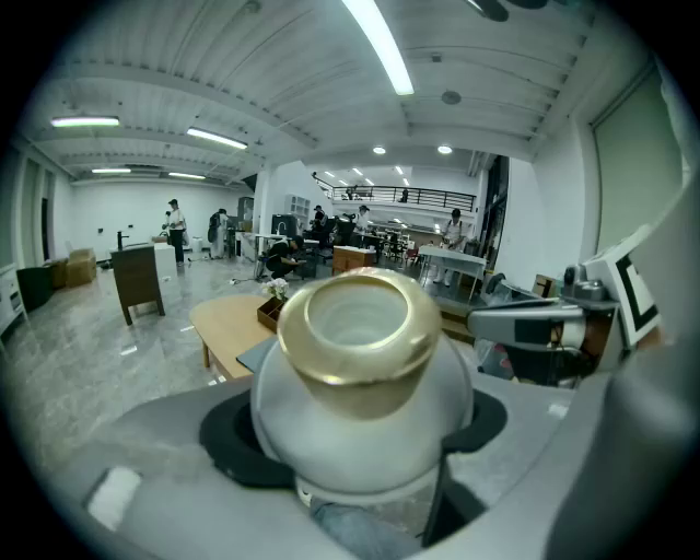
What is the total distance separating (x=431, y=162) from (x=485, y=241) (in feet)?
9.955

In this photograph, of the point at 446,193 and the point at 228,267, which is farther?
the point at 446,193

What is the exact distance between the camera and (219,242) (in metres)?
3.489

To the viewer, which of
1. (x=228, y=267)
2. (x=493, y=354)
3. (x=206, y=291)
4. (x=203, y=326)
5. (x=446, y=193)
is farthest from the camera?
(x=446, y=193)

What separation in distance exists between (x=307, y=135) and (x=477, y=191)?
5.750 m

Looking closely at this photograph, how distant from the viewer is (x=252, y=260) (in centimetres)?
379.9

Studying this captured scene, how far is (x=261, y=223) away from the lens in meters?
3.739

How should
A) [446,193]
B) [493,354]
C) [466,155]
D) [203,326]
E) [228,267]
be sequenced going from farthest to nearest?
[446,193], [466,155], [228,267], [493,354], [203,326]

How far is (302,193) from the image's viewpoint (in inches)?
190.15

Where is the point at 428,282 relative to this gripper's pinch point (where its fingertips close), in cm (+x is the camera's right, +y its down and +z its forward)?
(151.8, -6.4, 310.4)

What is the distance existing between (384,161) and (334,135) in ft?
9.565

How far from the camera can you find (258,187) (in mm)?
3737

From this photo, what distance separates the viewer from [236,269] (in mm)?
3095

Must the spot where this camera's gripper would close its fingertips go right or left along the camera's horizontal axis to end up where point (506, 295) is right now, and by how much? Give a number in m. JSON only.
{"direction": "right", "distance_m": 1.312}

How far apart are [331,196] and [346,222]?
3.138 m

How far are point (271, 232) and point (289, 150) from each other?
2.022 m

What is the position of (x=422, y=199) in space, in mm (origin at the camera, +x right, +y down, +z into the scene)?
(2549, -3100, 5463)

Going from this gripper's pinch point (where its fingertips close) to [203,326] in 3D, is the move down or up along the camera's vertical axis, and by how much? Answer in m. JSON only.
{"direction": "down", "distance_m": 0.159}

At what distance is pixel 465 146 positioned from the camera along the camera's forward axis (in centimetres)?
162.9

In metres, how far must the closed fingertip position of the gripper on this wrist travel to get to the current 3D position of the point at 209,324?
0.925

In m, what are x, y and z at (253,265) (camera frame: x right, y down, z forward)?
(-2.396, -0.431, 3.573)

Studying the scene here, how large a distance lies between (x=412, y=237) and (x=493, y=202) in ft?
9.135

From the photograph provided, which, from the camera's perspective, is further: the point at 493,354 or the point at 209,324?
the point at 493,354

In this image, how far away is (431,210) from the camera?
5.369m

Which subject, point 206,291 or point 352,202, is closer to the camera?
point 206,291

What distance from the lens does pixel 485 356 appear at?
1.143 metres

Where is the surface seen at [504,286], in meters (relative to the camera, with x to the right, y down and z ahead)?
(1.376, 0.025, 1.196)
